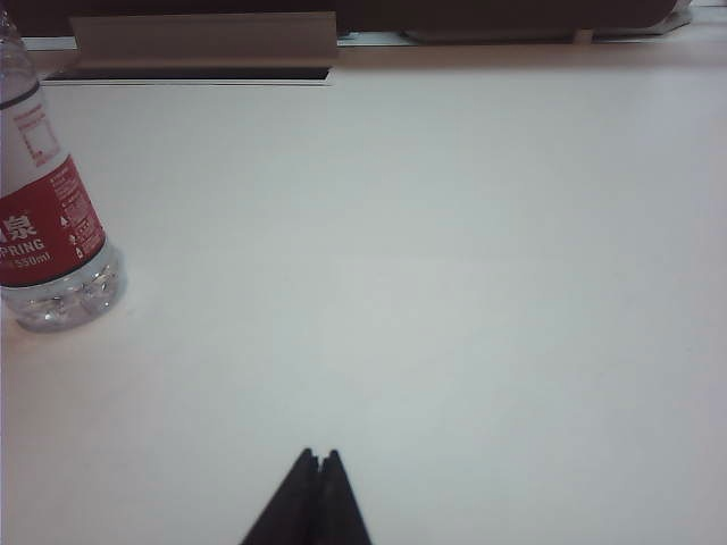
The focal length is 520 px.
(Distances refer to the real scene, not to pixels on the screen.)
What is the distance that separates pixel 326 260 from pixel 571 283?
0.151 m

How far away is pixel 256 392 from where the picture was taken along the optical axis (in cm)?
25.4

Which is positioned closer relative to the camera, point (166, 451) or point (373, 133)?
point (166, 451)

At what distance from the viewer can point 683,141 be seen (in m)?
0.446

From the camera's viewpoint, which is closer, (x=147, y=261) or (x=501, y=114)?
(x=147, y=261)

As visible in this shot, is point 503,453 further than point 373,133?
No

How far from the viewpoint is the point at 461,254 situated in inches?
13.17

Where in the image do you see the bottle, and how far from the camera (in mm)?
(51, 221), 265 mm

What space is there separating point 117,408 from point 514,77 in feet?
1.731

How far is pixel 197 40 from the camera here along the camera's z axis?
2.286 feet

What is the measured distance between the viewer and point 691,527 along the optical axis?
0.193m

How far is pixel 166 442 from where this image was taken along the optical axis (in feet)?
0.768

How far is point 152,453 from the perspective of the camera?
0.753ft

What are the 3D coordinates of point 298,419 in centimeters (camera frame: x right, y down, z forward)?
(-3.3, 6.9, 24.0)

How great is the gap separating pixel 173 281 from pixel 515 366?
0.698ft

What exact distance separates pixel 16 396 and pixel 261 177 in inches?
9.41

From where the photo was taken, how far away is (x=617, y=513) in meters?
0.199

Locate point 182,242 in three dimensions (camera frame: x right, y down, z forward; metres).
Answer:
(-0.131, -0.020, 0.361)
